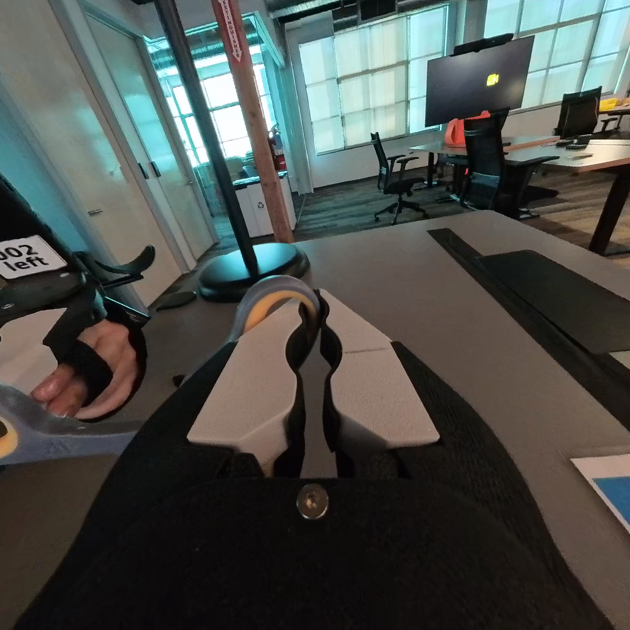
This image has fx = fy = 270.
### Range to point (264, 415)? I need it in feet.
0.2 feet

### Range to point (169, 269)? I need it in feet.
10.0 feet

### Range to point (228, 75)? I need it in feet.
14.9 feet

### Range to point (26, 155)? I need it in feet.
5.9 feet

### Range to point (132, 9)? I need it in feet.
9.7 feet

### Range to point (331, 241)? I need it in feet.
2.3 feet

### Guess how far point (52, 150) is from the lens. I need it in feet.
6.3 feet

